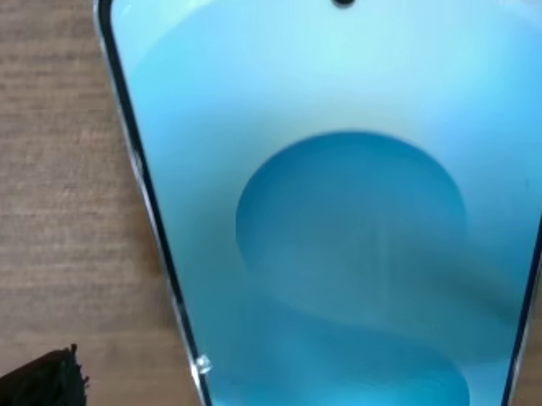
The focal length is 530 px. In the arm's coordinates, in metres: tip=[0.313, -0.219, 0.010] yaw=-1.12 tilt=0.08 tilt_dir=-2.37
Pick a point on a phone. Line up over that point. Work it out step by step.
Phone: pixel (349, 82)
Spot straight below the gripper: (335, 310)
Error right in the image ≈ 0.003 m
Error up in the image ≈ 0.049 m
Image right, in the arm's axes = (cos(yaw), sin(yaw)) = (cos(-1.12), sin(-1.12)) = (0.436, -0.900)
Image up, in the arm's axes = (-sin(yaw), cos(yaw)) = (0.900, 0.436)
Move = error right × image right + error up × image up = 0.003 × (0.436, -0.900) + 0.049 × (0.900, 0.436) = (0.045, 0.019) m
Goal = tip + move = (0.313, -0.219) + (0.045, 0.019) = (0.358, -0.200) m
Distance to move = √(0.045² + 0.019²) = 0.049 m
Lined up to begin with (within 0.02 m)? 0.049 ≥ 0.02, so no
